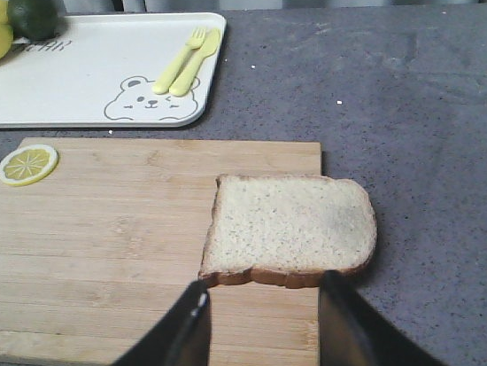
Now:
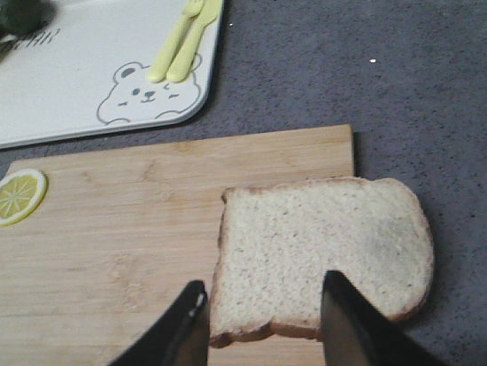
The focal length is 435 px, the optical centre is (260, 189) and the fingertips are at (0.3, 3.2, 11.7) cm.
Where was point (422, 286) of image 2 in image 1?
[367, 252]
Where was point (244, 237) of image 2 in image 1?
[234, 209]
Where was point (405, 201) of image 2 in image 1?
[359, 196]
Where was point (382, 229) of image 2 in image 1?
[341, 212]
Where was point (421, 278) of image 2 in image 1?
[367, 247]
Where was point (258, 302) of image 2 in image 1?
[243, 254]
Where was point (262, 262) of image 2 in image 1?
[247, 227]
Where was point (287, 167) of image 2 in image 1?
[269, 167]
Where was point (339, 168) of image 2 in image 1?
[310, 172]
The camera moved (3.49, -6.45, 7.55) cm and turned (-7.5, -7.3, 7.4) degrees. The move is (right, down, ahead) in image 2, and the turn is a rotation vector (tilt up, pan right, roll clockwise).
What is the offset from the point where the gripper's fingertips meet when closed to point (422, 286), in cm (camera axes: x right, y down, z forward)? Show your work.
Match in image 1: (367, 252)
Lens distortion: small
With the camera's turn undone = (367, 252) rotated by (7.5, 7.3, -7.4) degrees = (431, 178)
Parallax in y = 178 − 286 = -108 px
Pixels from centre = 178 − 189 = -11 px
Depth = (focal length × move down − pixels from centre × move ahead) / parallax = (435 × (-6.45) − (-11) × 7.55) / (-108) = (-2805.75 − (-83.05)) / (-108) = -2722.7 / (-108) = 25.2 cm
Right of the camera = (x − centre x) × depth / focal length = (422 − 260) × 25.2 / 435 = 9.4 cm
Down from the camera = (y − centre y) × depth / focal length = (286 − 189) × 25.2 / 435 = 5.6 cm
From the fingertips = (right, down, depth) − fingertips = (9.4, 5.6, 25.2) − (0.3, 3.2, 11.7) = (9.1, 2.4, 13.5) cm
Would the fingertips close on that exact spot? no
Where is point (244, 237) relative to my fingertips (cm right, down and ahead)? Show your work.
Match in image 1: (234, 209)
Lens distortion: small
With the camera's turn undone = (234, 209) rotated by (7.5, 7.3, -7.4) degrees = (289, 152)
Parallax in y = 152 − 237 = -85 px
Pixels from centre = 152 − 189 = -37 px
Depth = (focal length × move down − pixels from centre × move ahead) / parallax = (435 × (-6.45) − (-37) × 7.55) / (-85) = (-2805.75 − (-279.35)) / (-85) = -2526.4 / (-85) = 29.7 cm
Right of the camera = (x − centre x) × depth / focal length = (244 − 260) × 29.7 / 435 = -1.1 cm
Down from the camera = (y − centre y) × depth / focal length = (237 − 189) × 29.7 / 435 = 3.3 cm
From the fingertips = (right, down, depth) − fingertips = (-1.1, 3.3, 29.7) − (0.3, 3.2, 11.7) = (-1.4, 0.1, 18.0) cm
Would the fingertips close on that exact spot? no
